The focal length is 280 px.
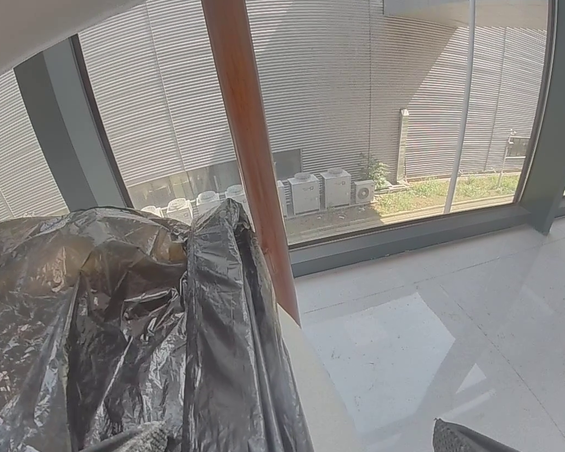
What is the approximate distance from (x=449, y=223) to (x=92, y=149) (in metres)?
1.052

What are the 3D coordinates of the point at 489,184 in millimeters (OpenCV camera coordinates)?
(777, -190, 952)

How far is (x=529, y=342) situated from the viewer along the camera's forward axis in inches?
20.66

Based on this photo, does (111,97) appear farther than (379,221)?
No

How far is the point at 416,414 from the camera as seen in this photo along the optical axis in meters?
0.433

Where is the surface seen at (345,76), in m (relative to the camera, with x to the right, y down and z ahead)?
(0.153, -0.379, 0.687)

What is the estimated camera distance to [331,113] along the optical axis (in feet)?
2.372

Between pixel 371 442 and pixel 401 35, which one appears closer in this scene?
pixel 371 442

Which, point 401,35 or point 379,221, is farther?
point 379,221

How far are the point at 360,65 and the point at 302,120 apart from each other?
0.674 ft

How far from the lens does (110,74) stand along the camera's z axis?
0.562 meters

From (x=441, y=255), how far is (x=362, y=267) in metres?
0.280

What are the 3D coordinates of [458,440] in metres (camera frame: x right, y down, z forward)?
(0.052, 0.060, 0.059)

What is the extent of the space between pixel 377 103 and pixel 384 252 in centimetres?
42.8

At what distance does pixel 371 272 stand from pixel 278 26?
68.3 cm

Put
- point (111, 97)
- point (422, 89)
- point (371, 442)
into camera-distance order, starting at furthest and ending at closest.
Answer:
point (422, 89) → point (111, 97) → point (371, 442)

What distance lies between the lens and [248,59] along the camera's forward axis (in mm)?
185

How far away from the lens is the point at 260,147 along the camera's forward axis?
0.722 feet

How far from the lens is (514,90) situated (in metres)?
0.799

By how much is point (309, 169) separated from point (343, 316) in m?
0.396

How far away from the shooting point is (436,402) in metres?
0.445

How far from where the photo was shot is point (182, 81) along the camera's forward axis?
612mm

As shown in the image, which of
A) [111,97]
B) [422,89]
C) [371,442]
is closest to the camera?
[371,442]
